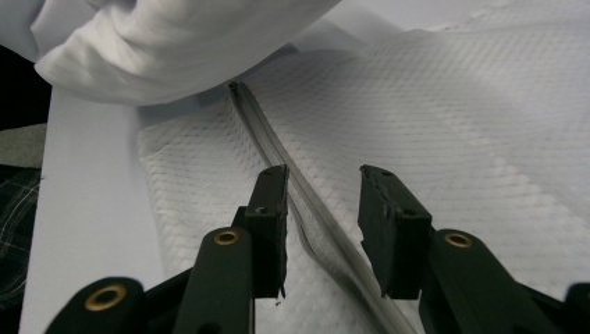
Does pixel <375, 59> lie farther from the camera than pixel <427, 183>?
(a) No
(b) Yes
b
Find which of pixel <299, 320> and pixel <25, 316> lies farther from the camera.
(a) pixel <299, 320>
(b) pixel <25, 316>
b
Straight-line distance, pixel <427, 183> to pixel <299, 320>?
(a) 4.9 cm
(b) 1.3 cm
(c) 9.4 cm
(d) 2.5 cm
c
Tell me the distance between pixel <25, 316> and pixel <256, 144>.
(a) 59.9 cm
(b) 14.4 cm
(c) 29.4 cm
b
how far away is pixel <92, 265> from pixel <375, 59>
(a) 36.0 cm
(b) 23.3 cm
b
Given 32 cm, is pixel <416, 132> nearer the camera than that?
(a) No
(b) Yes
b
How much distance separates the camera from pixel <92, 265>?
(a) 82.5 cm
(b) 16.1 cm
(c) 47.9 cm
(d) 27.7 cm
b
